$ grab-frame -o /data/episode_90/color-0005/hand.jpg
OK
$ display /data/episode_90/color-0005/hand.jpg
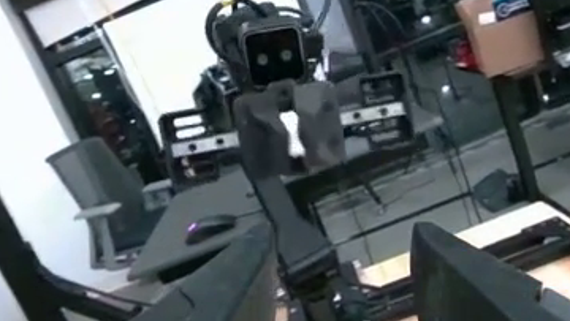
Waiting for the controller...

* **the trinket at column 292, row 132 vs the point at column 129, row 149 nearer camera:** the trinket at column 292, row 132
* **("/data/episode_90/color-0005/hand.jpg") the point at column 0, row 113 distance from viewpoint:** 3.19 m
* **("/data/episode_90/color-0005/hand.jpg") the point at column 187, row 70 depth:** 3.18 m
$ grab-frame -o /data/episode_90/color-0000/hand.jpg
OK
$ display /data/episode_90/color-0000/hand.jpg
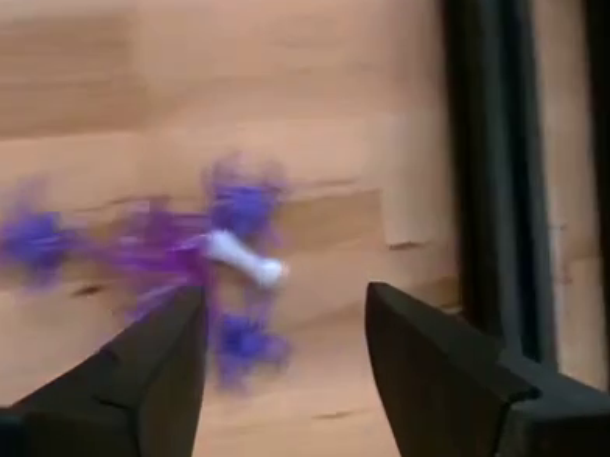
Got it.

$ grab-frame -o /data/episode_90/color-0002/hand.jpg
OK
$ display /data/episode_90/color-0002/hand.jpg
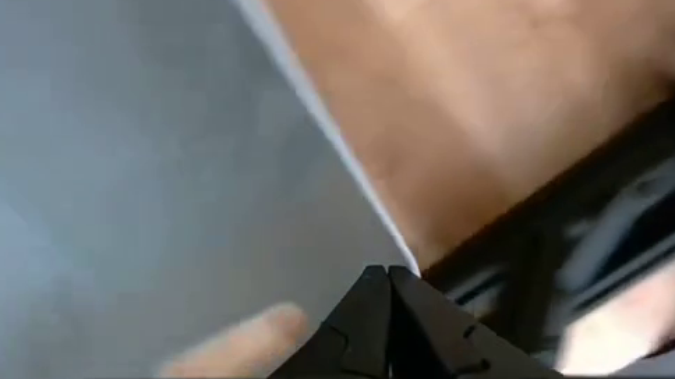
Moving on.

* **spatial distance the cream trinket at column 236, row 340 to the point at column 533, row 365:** 0.19 m
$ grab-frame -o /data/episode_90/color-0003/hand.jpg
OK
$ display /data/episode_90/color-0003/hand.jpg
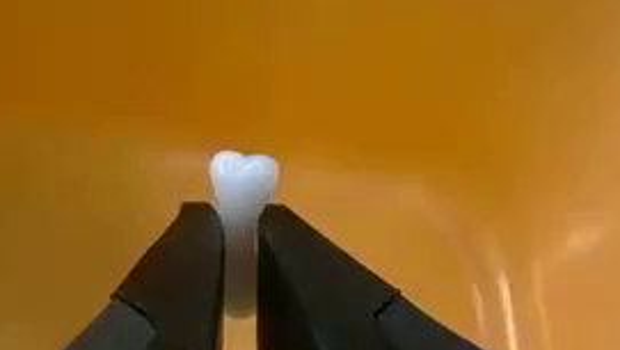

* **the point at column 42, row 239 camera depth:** 0.16 m
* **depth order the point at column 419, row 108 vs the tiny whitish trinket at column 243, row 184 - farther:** the point at column 419, row 108
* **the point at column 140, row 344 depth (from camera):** 0.06 m
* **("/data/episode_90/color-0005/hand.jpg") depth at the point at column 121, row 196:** 2.95 m
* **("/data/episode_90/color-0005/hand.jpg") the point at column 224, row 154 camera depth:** 0.38 m
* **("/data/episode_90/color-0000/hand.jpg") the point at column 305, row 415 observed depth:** 0.17 m
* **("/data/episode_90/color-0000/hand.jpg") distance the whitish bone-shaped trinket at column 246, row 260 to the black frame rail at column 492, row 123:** 0.09 m
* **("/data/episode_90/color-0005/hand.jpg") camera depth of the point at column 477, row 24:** 2.22 m
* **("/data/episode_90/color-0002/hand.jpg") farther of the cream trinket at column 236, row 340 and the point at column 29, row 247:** the cream trinket at column 236, row 340
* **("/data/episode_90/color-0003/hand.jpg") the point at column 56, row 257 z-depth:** 0.16 m
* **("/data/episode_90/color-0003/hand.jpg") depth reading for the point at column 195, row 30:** 0.15 m
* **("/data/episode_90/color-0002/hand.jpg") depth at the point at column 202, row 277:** 0.20 m
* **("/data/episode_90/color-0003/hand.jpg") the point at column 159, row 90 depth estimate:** 0.16 m
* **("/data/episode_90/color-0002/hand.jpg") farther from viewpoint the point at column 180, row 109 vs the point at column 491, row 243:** the point at column 491, row 243
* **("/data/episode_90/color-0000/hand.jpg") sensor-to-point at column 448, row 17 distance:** 0.17 m
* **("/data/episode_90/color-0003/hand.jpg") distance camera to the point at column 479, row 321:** 0.18 m
